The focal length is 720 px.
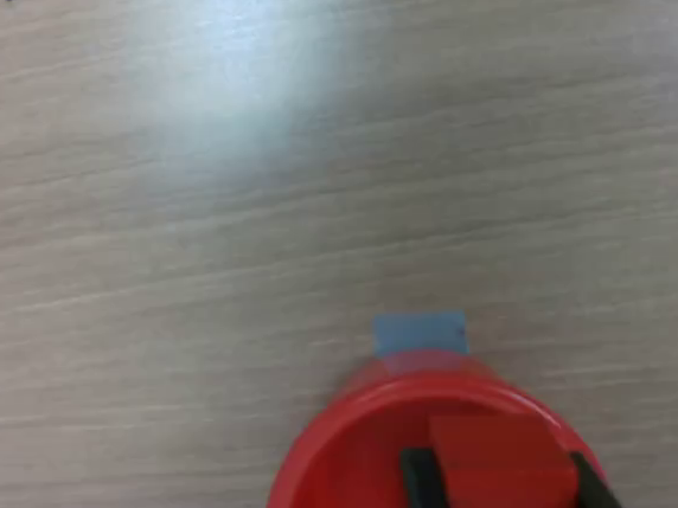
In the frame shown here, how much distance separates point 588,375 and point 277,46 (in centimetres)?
16.4

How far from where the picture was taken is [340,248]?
26.7 centimetres

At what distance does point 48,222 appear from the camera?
0.272 m

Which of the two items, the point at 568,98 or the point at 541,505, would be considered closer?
the point at 541,505

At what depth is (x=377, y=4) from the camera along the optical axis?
0.259 m

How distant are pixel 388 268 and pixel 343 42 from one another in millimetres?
84

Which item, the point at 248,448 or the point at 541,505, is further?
the point at 248,448

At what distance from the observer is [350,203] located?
265 millimetres

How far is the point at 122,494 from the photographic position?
27.9 centimetres

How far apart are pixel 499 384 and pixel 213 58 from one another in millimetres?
154

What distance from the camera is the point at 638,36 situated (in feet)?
0.835

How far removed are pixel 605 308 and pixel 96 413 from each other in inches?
7.57

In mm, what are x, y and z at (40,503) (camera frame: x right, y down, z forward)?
(-113, 95, 281)

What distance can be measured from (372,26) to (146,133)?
91 millimetres

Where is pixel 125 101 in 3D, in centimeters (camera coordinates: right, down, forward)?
(-7.8, -5.6, 26.7)

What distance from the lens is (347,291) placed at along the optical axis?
268 mm

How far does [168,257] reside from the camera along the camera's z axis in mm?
271

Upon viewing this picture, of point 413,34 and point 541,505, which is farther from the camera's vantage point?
point 413,34

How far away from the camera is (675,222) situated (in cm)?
25.9

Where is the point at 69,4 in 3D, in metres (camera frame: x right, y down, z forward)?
(-0.097, -0.091, 0.265)

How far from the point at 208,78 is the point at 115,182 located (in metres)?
0.052
